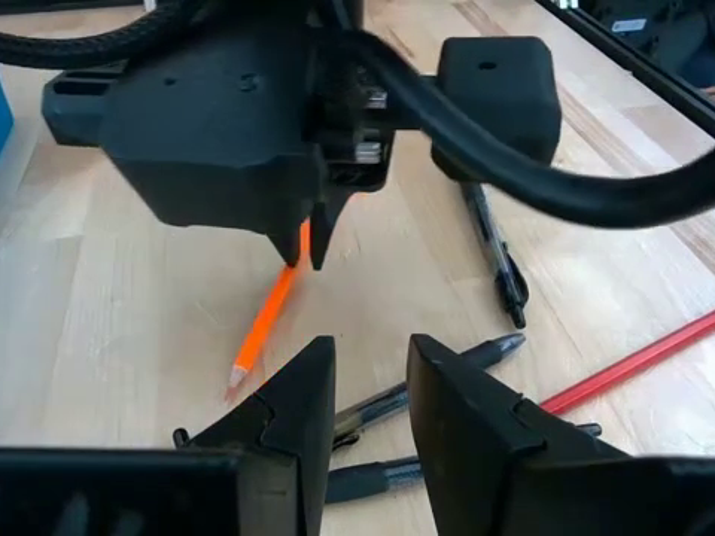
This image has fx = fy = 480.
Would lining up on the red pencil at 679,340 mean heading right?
Yes.
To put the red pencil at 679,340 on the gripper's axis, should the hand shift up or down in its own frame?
Down.
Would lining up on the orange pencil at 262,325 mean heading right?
No.
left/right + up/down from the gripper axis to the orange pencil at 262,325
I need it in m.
Left by 0.041 meters; down by 0.044 meters.
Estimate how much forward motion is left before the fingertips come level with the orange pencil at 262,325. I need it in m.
0.105 meters.
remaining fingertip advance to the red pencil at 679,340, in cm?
9.8 centimeters.
